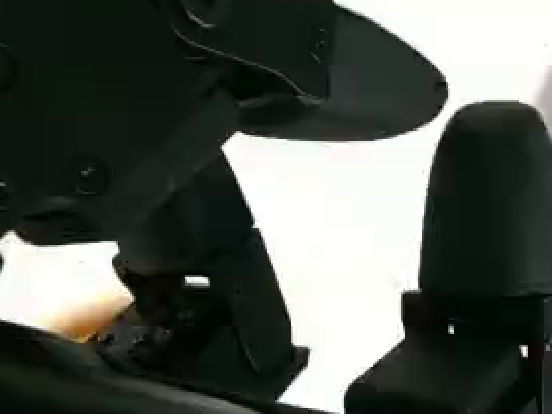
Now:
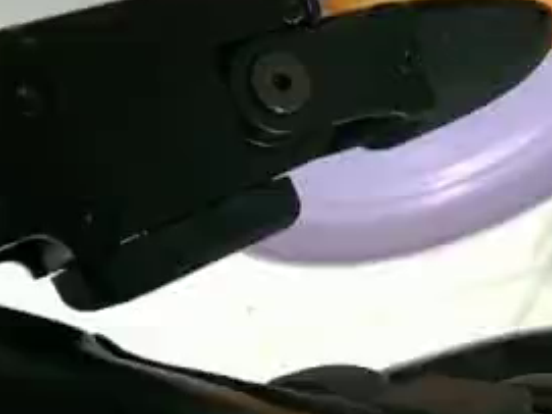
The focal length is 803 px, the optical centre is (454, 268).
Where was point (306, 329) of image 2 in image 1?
out of view
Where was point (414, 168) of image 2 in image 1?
out of view
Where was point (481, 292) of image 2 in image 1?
out of view
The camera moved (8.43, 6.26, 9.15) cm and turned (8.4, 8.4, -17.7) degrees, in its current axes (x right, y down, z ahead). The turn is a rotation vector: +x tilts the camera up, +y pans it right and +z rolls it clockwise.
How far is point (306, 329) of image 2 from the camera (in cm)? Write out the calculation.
Match in image 1: out of view, so can't triangulate
Depth by eye ≈ 42.5 cm
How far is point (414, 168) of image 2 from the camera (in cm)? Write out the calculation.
Match in image 1: out of view, so can't triangulate
Depth by eye ≈ 32.0 cm
